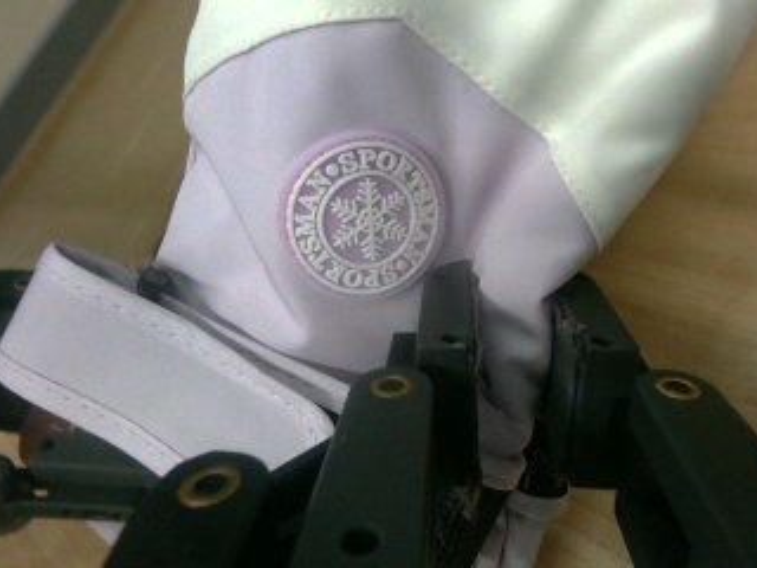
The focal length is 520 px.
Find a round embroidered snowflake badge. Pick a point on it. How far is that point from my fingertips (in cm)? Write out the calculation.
Where the fingertips would meet: pixel (493, 323), depth ≈ 11.2 cm
Round embroidered snowflake badge: pixel (360, 211), depth ≈ 8.6 cm
Forward = object depth − fingertip depth = 8.6 − 11.2 = -2.6 cm
Right of the fingertips ≈ -2.4 cm
Down from the fingertips ≈ -2.0 cm
Total distance = √(forward² + right² + down²) = √((-2.6)² + (-2.4)² + (-2.0)²) = 4.1 cm
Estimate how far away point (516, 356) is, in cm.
9.3
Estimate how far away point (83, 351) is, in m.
0.091
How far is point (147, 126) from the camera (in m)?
0.241
